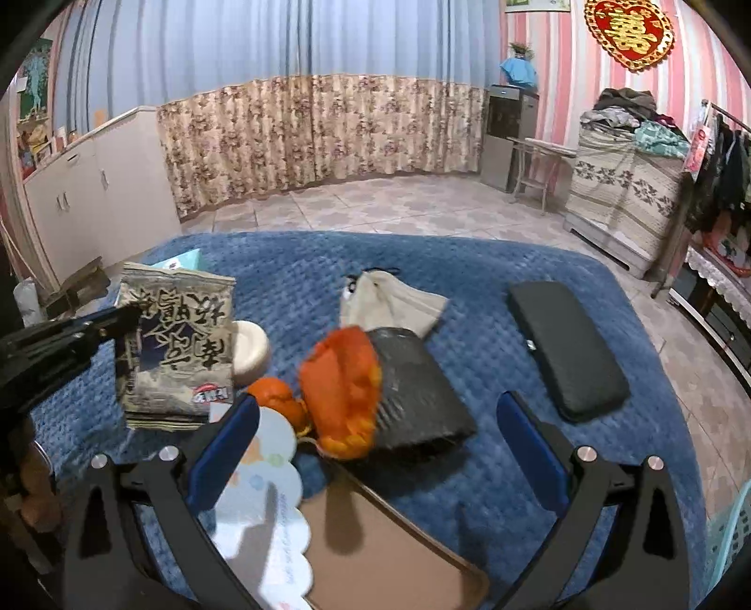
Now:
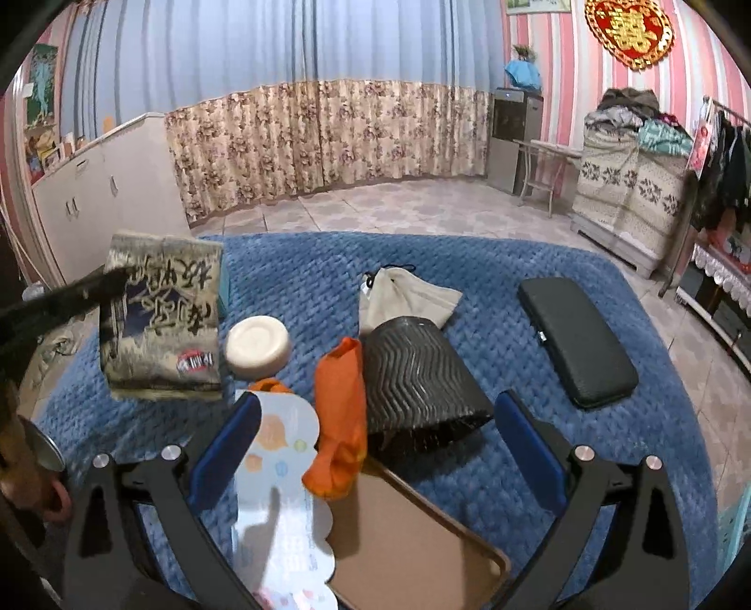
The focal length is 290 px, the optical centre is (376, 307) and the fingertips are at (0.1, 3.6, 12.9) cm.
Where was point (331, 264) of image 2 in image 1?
[315, 265]
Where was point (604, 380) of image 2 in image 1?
[594, 389]
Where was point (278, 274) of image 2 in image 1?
[260, 275]
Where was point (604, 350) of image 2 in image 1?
[594, 358]
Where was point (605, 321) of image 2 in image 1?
[596, 328]
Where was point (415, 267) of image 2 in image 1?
[400, 270]
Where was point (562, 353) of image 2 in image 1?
[550, 362]
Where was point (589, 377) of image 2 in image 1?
[578, 387]
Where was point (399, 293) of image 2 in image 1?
[381, 299]
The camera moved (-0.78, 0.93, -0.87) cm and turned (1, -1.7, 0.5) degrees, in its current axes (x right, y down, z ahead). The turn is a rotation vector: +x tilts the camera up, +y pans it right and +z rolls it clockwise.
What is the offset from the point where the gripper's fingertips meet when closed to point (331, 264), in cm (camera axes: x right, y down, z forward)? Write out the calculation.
Match in image 1: (315, 265)
Lens distortion: small
With the camera's turn undone = (315, 265) rotated by (-1, 1.7, -0.5) degrees = (324, 271)
Disparity in x = 324 - 331 = -7 px, too small to triangulate
Depth ~ 32.4 cm
Right of the camera = (x - centre x) * depth / focal length = (331 - 376) * 32.4 / 290 = -5.0 cm
Down from the camera = (y - centre y) * depth / focal length = (264 - 307) * 32.4 / 290 = -4.8 cm
From the fingertips = (right, down, depth) - fingertips = (-5.0, -4.8, 32.4) - (0.1, 3.6, 12.9) = (-5.1, -8.4, 19.5) cm
If I closed now, would that point be between the fingertips? no
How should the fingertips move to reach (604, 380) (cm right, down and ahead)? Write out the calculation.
Match in image 1: (594, 389)
Lens distortion: too large to triangulate
Depth ~ 17.6 cm
Right of the camera ~ 18.6 cm
Down from the camera ~ 5.9 cm
From the fingertips = (right, down, depth) - fingertips = (18.6, 5.9, 17.6) - (0.1, 3.6, 12.9) = (18.5, 2.3, 4.7) cm
If I closed now, would that point be between the fingertips? no
